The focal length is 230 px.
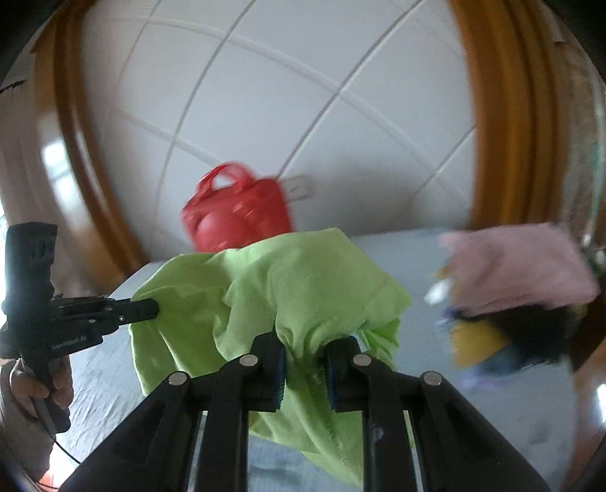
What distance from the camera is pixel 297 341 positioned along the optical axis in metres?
0.095

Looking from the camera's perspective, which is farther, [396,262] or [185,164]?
[185,164]

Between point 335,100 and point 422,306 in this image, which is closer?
point 422,306

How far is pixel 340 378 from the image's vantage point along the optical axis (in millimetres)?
75

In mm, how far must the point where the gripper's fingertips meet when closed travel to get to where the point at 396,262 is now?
507

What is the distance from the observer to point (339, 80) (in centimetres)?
57.2

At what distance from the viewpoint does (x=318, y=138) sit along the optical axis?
0.689m

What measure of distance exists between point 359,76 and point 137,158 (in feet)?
2.942

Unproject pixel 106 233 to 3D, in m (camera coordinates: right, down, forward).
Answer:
(-0.949, -0.111, 0.809)

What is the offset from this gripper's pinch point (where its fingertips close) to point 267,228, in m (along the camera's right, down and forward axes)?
(-0.103, -0.113, 0.495)

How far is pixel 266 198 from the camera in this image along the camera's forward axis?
589 mm

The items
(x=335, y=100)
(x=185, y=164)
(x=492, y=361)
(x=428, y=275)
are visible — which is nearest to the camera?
(x=492, y=361)

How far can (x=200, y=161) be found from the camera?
73.7 cm

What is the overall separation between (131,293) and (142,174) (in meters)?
0.490

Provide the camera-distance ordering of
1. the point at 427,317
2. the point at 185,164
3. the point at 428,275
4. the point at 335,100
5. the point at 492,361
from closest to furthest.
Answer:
the point at 492,361 → the point at 427,317 → the point at 428,275 → the point at 335,100 → the point at 185,164

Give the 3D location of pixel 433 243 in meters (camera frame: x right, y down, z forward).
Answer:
(0.374, -0.039, 0.606)

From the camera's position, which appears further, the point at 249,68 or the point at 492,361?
the point at 249,68

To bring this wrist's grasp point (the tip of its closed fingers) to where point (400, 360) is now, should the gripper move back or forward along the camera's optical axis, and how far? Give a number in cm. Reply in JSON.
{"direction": "forward", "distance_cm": 22.9}

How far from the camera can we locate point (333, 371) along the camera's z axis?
0.256 ft

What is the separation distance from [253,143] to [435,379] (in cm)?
79.9

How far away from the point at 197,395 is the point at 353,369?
2.26 inches

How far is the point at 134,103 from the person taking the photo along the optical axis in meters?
0.576

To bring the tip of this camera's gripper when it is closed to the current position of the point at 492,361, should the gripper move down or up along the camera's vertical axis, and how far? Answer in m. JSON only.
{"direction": "down", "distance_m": 0.149}

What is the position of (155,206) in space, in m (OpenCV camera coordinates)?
(-0.648, -0.219, 0.843)

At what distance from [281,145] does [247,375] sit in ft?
2.489

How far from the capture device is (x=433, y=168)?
2.318 feet

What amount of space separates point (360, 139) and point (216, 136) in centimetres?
49.0
